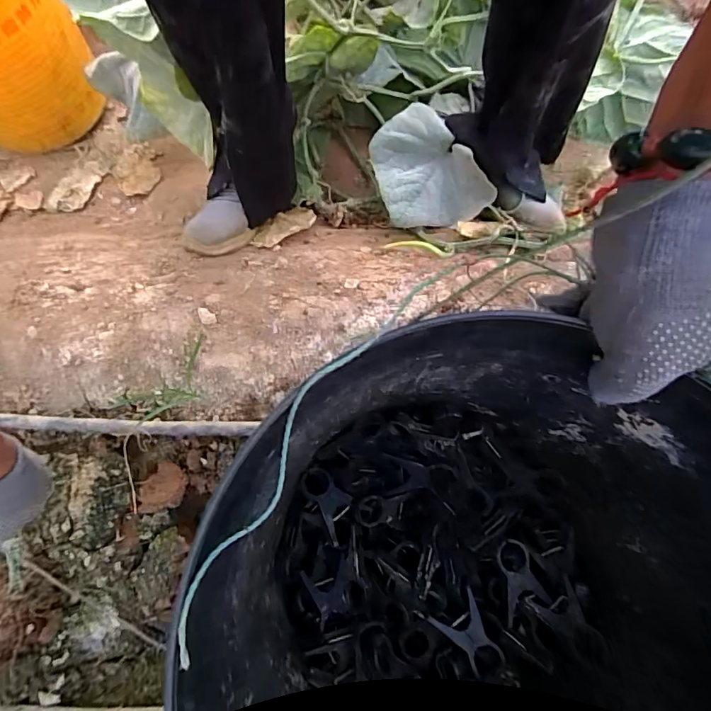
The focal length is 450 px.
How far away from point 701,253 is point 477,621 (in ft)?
1.04

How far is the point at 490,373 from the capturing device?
305 millimetres

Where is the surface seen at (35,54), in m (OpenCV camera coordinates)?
(-0.494, -0.464, 0.702)

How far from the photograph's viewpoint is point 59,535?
0.53 metres

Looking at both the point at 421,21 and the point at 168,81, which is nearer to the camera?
the point at 168,81

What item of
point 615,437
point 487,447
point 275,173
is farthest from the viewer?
point 275,173

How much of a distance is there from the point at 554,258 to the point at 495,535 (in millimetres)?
427

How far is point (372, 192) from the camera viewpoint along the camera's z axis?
0.86 metres

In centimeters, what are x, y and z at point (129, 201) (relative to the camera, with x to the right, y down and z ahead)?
(-40.1, -27.3, 80.6)

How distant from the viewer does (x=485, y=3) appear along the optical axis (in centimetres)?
79.1

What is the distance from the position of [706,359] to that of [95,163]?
985mm

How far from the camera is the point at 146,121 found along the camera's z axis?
0.75 meters

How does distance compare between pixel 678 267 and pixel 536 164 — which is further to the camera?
pixel 536 164

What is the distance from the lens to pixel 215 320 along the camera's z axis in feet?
1.89

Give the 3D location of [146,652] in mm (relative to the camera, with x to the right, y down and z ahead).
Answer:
(-232, 330, 505)

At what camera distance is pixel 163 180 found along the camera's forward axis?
82.5 cm

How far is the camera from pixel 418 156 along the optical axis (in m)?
0.74

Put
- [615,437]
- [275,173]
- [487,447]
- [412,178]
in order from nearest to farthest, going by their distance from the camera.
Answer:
[615,437] < [487,447] < [275,173] < [412,178]

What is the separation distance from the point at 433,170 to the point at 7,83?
0.67 meters

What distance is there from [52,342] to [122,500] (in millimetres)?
212

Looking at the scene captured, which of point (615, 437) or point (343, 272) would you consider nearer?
point (615, 437)

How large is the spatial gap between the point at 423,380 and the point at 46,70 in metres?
0.81

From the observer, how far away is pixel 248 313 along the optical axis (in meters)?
0.59
